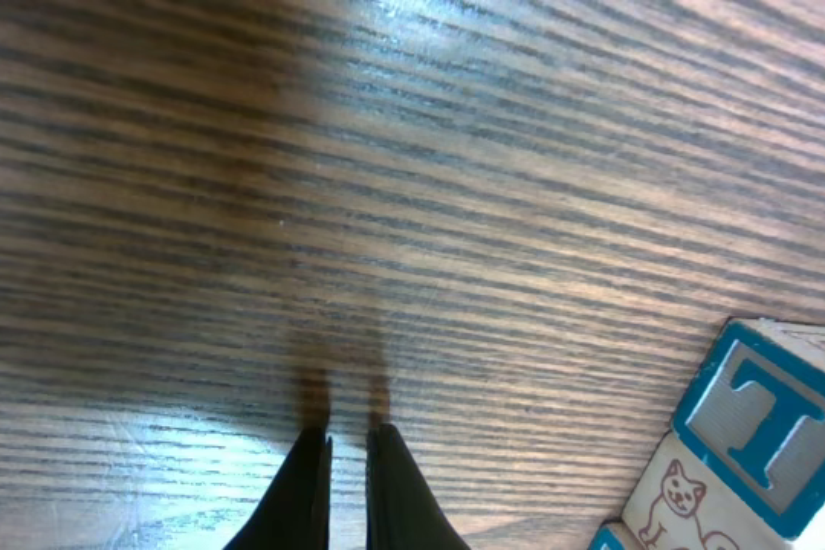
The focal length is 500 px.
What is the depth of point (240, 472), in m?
0.098
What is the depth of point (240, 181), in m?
0.073
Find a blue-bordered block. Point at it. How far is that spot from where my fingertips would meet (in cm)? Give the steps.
Where the fingertips would meet: pixel (337, 452), depth ≈ 9.5 cm
Blue-bordered block: pixel (753, 411), depth ≈ 9.3 cm
Ahead = object depth - fingertip depth = 9.3 - 9.5 = -0.2 cm
Right of the fingertips ≈ 7.9 cm
Down from the fingertips ≈ -0.8 cm
Distance = sqrt(ahead^2 + right^2 + down^2) = sqrt((-0.2)^2 + 7.9^2 + (-0.8)^2) = 7.9 cm
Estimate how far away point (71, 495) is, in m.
0.094
